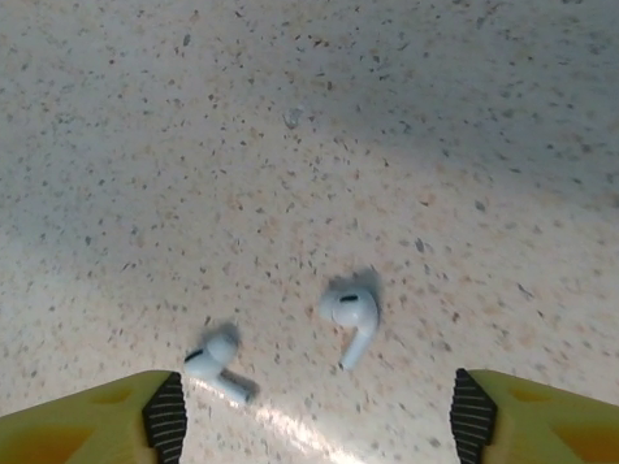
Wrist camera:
- the point at (259, 460) → the point at (213, 329) length (centimetres): 5.8
- point-to-point distance the point at (401, 300)–the point at (223, 248) (centimetres): 7.9
- camera range to the point at (401, 300) (centimetres): 19.7
- the point at (484, 68) depth (from camera) (centimetres): 18.5
- distance the point at (198, 215) to the point at (484, 68) (centimetres): 13.2
- the point at (198, 105) camera distance (centimetres): 22.3
- the point at (213, 329) distance to camera (centimetres): 22.3
